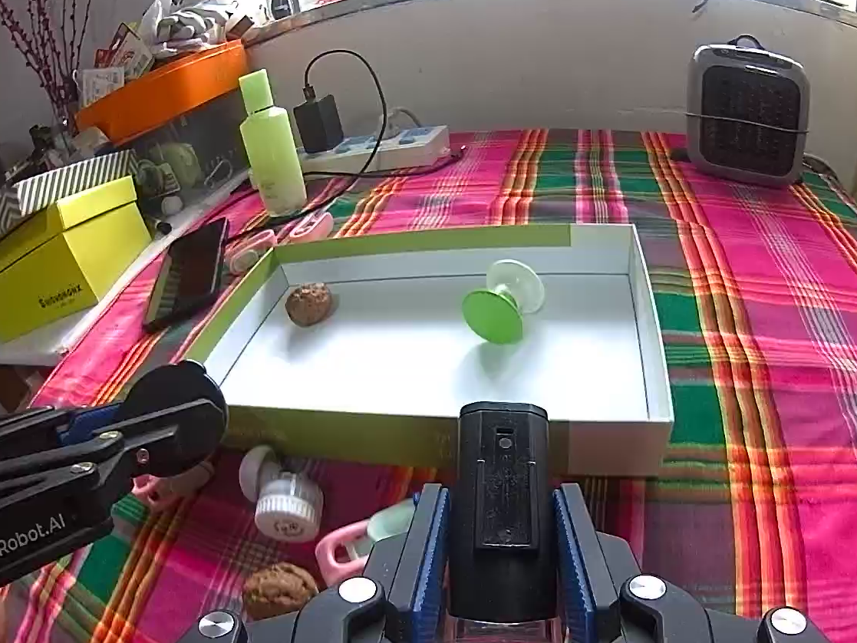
### Which way along the image's horizontal axis does the pink clip need to go to meet the black rectangular block @ [503, 503]? Reply with left or right.
right

### Assess: is the black rectangular block @ [503, 503] narrow enough for a finger spread of 0.01 meters? True or false?
False

### Horizontal position check: is the white ribbed cap @ [288, 503] right or left of the black rectangular block @ [503, 503] in the image?
left

### hey, quick one: if someone slid the black rectangular block @ [503, 503] over to the white ribbed cap @ [288, 503], would it be getting closer to the camera or farther from it?
farther

